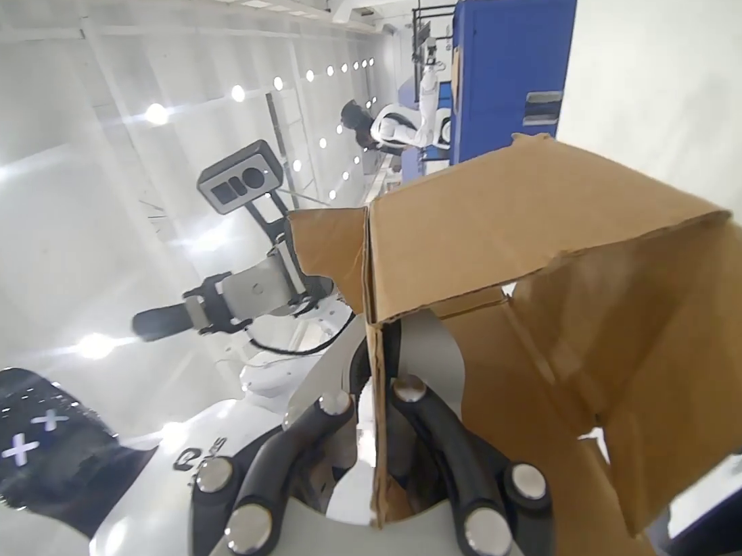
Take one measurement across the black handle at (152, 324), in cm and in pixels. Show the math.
Actual size ~ 3.8 cm
Endpoints: (133, 330), (188, 314)
Size in pixels = sqrt((188 - 133)**2 + (330 - 314)**2) = 57 px
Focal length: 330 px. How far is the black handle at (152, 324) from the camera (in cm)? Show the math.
Depth = focal length * actual size / size in pixels = 330 * 3.8 / 57 = 22.0 cm
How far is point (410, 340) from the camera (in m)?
0.10
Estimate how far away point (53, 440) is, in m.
0.41
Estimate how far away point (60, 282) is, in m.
3.02
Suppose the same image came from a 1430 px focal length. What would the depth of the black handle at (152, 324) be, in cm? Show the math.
Depth = focal length * actual size / size in pixels = 1430 * 3.8 / 57 = 95.3 cm
